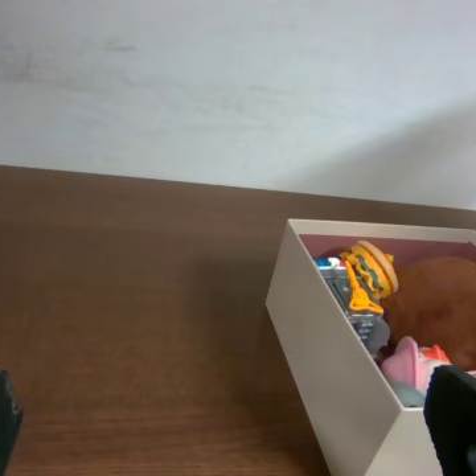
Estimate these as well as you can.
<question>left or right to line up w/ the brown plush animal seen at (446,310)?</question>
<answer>Hmm, right.</answer>
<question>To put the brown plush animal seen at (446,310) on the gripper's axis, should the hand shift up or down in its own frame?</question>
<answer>Go down.</answer>
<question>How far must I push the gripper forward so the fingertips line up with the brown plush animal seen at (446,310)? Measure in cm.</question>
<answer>20 centimeters or so.</answer>
